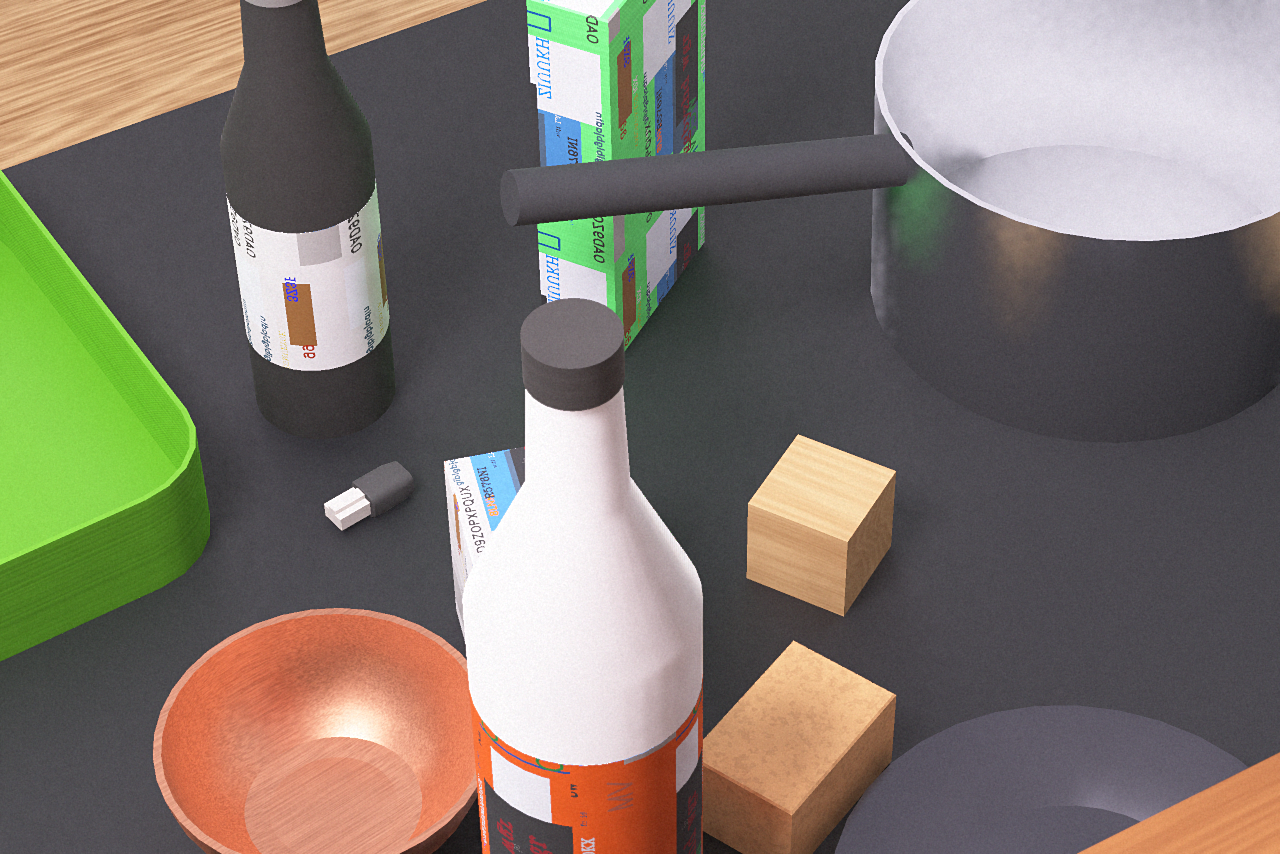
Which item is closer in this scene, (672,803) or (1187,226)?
(672,803)

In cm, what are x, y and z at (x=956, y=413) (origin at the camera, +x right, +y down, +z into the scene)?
(13.4, -0.6, 126.2)

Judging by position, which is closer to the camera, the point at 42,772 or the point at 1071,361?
the point at 42,772

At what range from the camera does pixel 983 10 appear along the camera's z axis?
51.74 inches

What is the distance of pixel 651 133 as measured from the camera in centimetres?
123.7

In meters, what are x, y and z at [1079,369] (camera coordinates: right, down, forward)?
(0.180, -0.024, 1.219)

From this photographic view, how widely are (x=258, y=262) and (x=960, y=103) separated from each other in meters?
0.343

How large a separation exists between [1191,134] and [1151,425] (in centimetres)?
17.9

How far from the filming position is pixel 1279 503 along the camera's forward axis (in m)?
1.222

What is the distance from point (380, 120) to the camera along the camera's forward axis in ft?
4.614

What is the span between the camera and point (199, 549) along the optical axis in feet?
3.958

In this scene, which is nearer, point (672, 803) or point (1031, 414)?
point (672, 803)

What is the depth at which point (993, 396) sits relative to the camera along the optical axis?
1.249 metres

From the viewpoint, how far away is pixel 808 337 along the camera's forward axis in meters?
1.296

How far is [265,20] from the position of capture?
112.1cm

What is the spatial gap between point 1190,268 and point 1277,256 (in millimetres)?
43

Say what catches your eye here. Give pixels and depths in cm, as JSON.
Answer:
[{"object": "box", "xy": [794, 755], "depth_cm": 108.1}, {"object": "block", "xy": [820, 524], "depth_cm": 115.8}]

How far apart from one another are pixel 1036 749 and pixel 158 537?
0.354 meters
